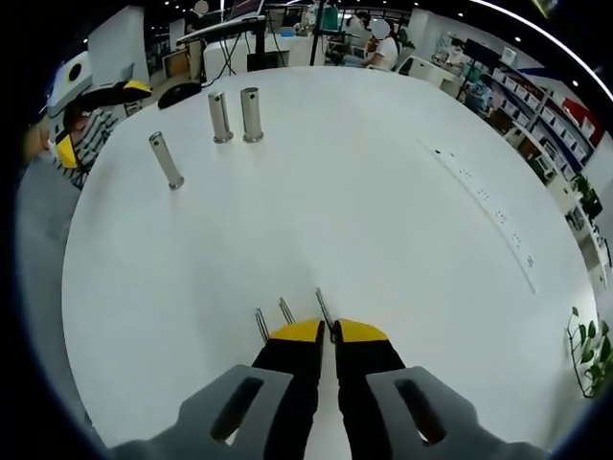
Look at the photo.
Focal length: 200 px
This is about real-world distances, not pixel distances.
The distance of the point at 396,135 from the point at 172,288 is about 32.7 cm.
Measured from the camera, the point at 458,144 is 29.4 cm away.
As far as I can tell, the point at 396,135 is 26.0 cm from the camera.
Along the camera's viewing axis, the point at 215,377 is 9.6 cm out.
